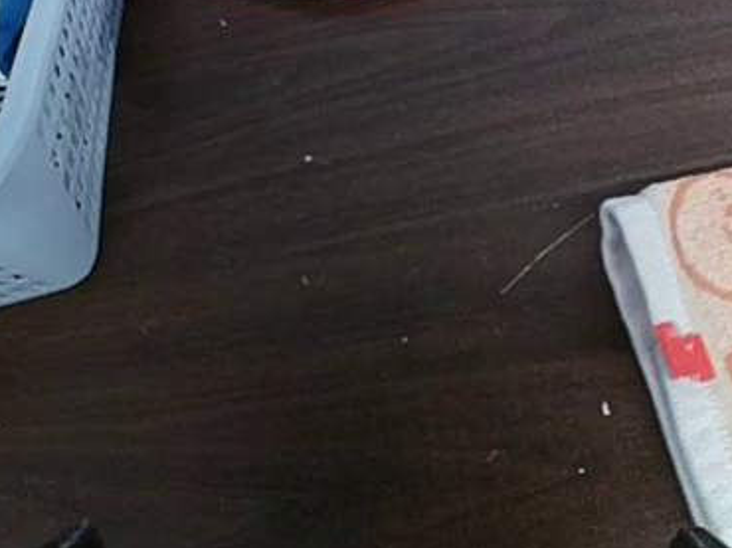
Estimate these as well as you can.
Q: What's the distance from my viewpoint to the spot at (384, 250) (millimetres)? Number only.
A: 246
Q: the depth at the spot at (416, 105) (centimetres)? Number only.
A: 27.3
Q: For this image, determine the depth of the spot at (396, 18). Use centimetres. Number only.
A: 29.9
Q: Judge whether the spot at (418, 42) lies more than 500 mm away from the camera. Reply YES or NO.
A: NO
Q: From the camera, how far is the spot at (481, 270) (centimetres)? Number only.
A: 23.4
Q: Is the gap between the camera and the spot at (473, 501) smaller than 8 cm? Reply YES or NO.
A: NO
